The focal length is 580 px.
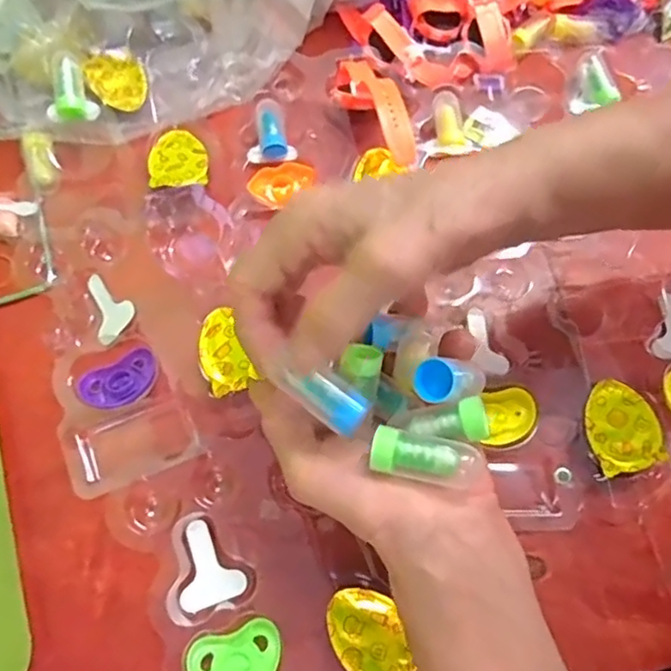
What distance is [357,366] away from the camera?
0.27 meters

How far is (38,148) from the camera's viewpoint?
0.41m

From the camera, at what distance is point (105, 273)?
377 millimetres

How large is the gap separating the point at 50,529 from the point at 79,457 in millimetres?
43

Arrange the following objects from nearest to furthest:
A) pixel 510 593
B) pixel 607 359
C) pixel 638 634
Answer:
pixel 510 593 < pixel 638 634 < pixel 607 359

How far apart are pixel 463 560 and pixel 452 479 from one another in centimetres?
3.3

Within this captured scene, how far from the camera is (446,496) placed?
0.798ft

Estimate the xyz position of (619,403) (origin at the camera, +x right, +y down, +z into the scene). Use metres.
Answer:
(0.164, 0.039, 0.338)

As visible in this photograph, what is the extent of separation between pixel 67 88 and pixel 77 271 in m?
0.14

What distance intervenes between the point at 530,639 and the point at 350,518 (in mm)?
87

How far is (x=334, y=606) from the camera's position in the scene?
29.6 centimetres

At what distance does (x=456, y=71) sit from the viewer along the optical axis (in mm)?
452

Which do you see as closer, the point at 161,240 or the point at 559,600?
the point at 559,600

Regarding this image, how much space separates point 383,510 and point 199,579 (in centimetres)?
13.4

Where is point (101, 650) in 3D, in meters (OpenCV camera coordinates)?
(-0.121, 0.164, 0.304)

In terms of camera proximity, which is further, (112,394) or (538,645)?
(112,394)

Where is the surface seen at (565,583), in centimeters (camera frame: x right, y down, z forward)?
(12.7, 13.7, 32.3)

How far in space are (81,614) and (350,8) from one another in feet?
1.52

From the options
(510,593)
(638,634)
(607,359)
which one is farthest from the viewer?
(607,359)

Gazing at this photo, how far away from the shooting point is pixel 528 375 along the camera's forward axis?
0.39 meters

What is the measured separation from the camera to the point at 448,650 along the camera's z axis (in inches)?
9.45

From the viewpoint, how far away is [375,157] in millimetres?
410

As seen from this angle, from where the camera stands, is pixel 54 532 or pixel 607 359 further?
pixel 607 359
